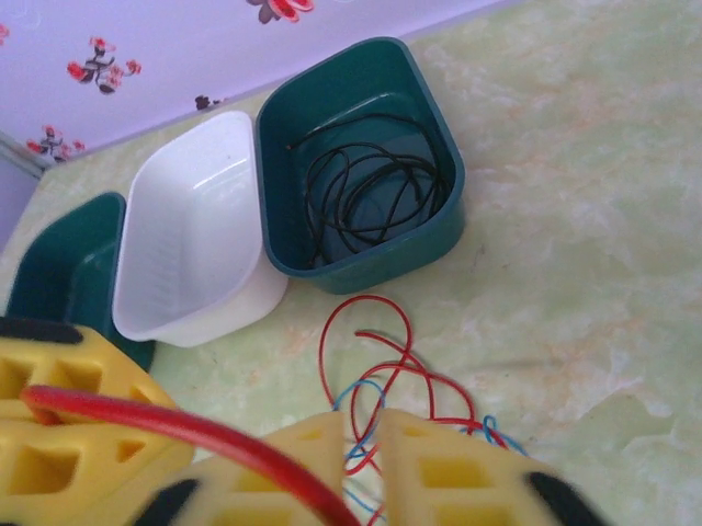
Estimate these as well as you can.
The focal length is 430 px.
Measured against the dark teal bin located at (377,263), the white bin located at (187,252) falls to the left in the image.
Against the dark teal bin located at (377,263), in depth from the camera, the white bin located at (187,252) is farther.
